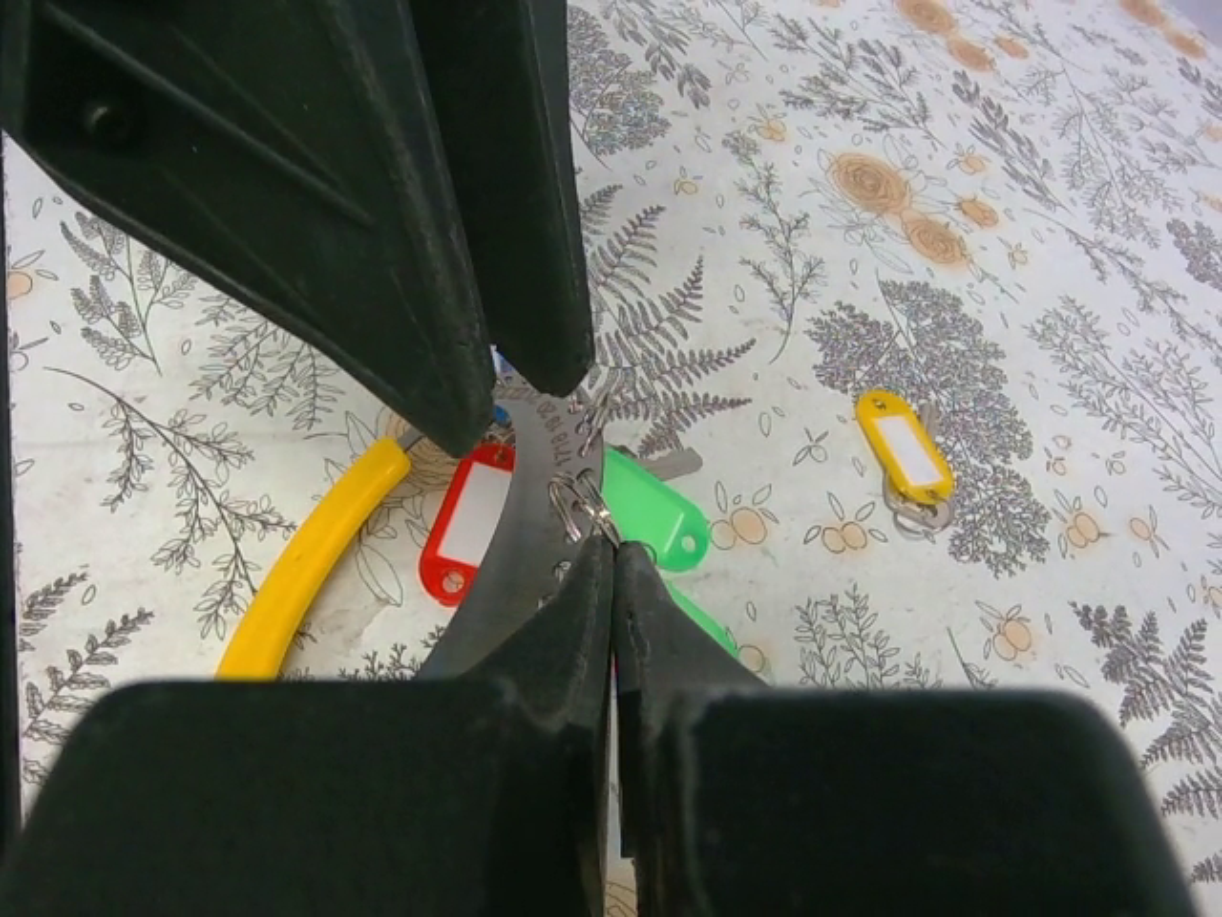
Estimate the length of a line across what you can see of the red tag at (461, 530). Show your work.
Physical size ≈ 5.1 cm
Edge pixels: (434, 598), (499, 441)
Size in the image = √((499 - 434)² + (598 - 441)²) = 170 px
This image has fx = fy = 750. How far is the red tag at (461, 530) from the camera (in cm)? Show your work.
Depth = focal length × physical size / size in the image = 750 × 5.1 / 170 = 22.5 cm
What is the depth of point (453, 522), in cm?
21.3
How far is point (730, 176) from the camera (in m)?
0.322
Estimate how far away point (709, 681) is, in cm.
8.0
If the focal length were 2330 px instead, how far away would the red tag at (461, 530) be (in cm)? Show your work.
Depth = focal length × physical size / size in the image = 2330 × 5.1 / 170 = 69.9 cm
